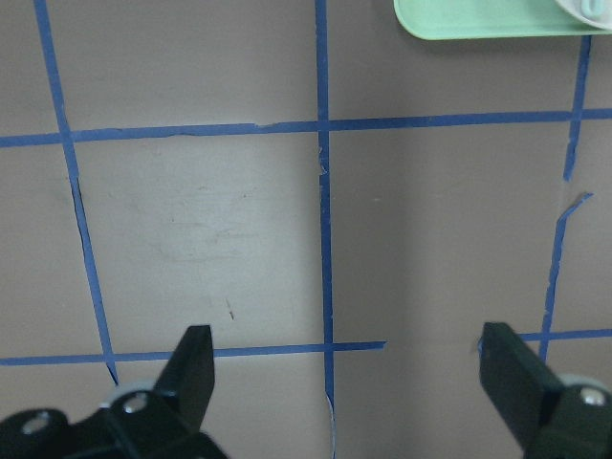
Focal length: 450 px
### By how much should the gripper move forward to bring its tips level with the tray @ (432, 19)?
27.9 cm along the approach axis.

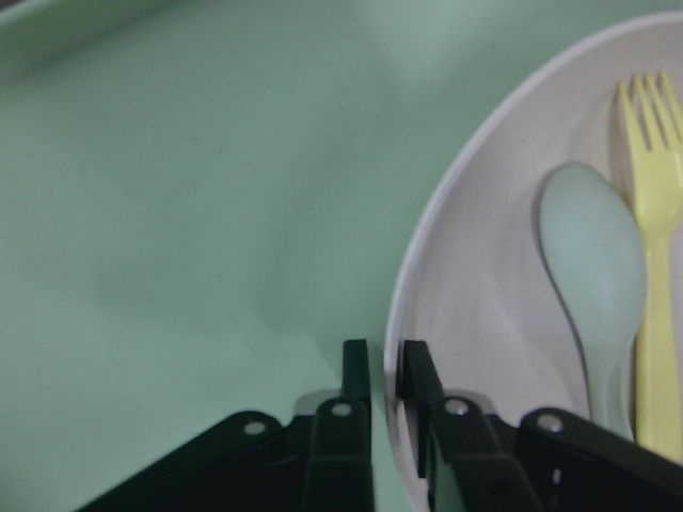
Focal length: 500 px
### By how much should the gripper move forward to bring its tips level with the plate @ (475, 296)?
1.9 cm along the approach axis.

